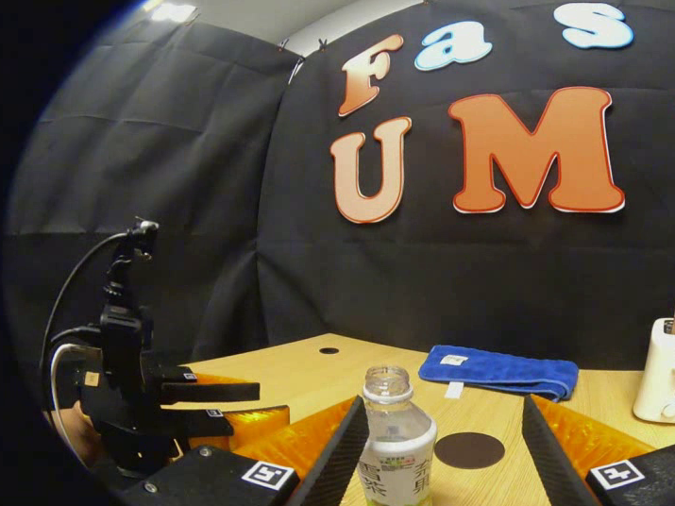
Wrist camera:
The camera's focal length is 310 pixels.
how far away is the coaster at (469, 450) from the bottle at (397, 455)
~242 millimetres

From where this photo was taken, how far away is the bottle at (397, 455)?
~132 millimetres

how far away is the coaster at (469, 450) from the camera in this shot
~276 millimetres

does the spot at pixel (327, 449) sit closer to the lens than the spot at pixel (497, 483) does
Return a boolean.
True

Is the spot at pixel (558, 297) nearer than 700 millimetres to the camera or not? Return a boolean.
True

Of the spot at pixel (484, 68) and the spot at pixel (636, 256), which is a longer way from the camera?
The spot at pixel (484, 68)

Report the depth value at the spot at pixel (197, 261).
~1056 millimetres

